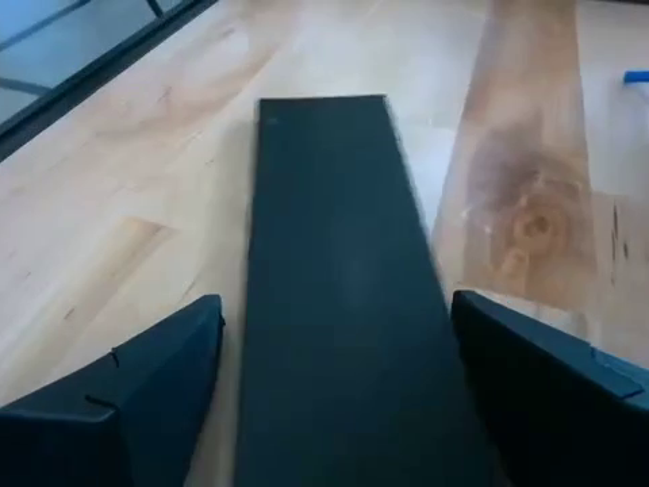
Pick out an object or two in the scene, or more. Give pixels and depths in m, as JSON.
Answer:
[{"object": "black slab", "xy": [340, 298], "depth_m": 0.104}]

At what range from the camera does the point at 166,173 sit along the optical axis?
142mm

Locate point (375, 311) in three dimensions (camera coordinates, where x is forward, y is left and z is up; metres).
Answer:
(0.101, -0.012, -0.016)

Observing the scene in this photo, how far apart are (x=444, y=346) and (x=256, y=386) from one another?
4.1 centimetres

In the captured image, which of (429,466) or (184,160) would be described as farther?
(184,160)

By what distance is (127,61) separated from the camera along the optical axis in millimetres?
190

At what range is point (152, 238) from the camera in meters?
0.123

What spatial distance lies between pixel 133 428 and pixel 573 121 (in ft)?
0.564

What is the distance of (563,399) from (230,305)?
0.073 metres

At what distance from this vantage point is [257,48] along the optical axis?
199mm

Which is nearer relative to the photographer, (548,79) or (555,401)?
(555,401)

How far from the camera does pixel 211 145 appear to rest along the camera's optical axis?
0.497 feet

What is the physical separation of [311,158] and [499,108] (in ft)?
0.263

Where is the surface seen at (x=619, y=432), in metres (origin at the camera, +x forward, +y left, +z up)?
(0.059, -0.039, -0.025)

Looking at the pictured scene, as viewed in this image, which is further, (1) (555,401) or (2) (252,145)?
(2) (252,145)

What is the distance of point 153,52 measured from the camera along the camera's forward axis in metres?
0.197

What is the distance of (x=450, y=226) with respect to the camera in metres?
0.128

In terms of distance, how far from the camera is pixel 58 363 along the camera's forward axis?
0.097 metres
